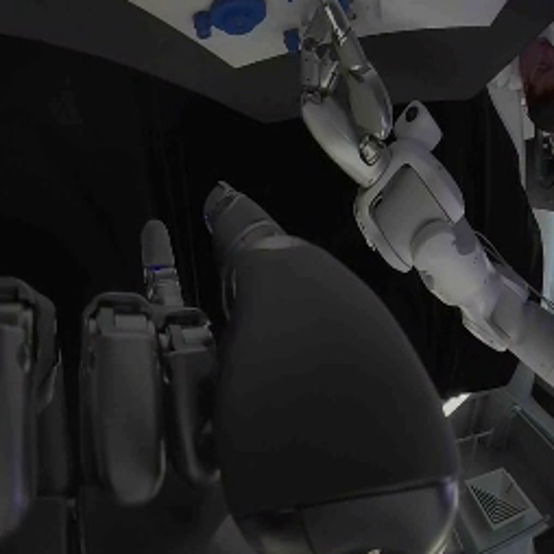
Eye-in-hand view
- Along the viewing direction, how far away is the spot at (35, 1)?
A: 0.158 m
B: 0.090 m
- A
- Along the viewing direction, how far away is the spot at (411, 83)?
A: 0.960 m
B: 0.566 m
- B
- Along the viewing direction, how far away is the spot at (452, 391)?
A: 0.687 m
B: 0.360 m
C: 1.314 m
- C
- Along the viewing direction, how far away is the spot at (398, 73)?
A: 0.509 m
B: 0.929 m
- A
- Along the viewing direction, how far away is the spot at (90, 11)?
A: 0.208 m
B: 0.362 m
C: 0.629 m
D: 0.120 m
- A
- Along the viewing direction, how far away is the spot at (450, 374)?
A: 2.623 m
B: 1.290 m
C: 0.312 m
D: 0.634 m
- B
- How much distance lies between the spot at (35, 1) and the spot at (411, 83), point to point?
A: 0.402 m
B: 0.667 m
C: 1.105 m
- B
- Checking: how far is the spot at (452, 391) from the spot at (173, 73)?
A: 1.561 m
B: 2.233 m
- A
